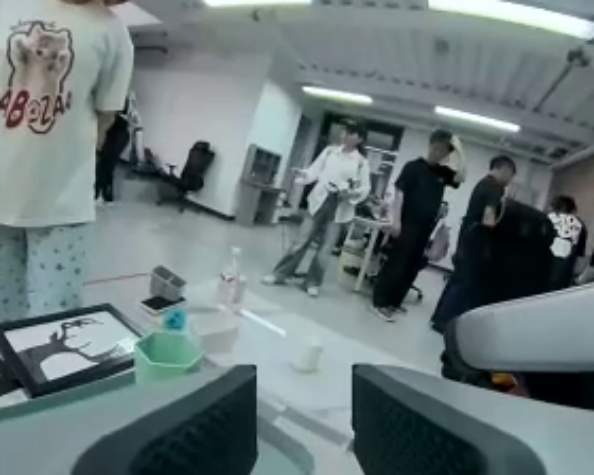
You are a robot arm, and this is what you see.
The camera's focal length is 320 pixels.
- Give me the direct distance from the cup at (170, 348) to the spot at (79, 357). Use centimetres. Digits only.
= 14.5
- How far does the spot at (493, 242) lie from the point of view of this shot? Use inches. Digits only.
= 46.4
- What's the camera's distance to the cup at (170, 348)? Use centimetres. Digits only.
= 33.7
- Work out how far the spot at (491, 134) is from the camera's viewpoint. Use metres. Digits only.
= 4.611
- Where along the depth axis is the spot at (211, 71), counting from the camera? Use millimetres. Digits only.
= 4593
